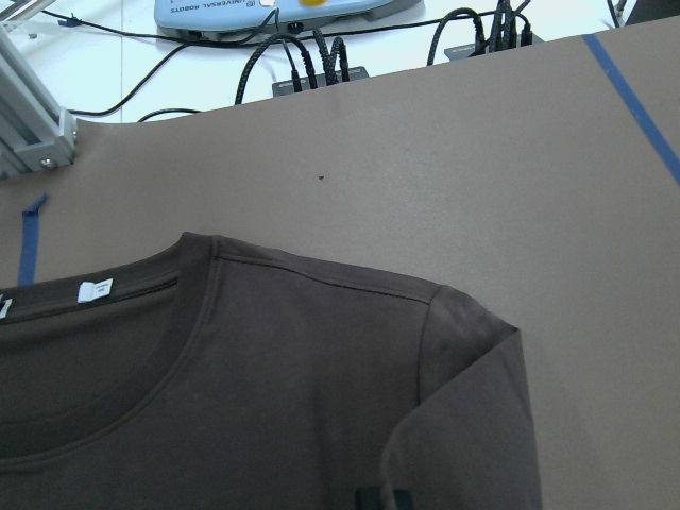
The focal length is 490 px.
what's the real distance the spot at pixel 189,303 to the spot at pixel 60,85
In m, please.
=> 0.394 meters
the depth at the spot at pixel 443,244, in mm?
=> About 289 millimeters from the camera.
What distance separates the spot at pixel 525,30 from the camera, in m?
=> The spot at pixel 525,30 sits about 0.455 meters away.
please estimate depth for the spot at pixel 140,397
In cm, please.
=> 25.6 centimeters, roughly.
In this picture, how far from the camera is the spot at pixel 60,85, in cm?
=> Roughly 53.0 centimeters.
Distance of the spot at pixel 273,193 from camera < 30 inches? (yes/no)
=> yes
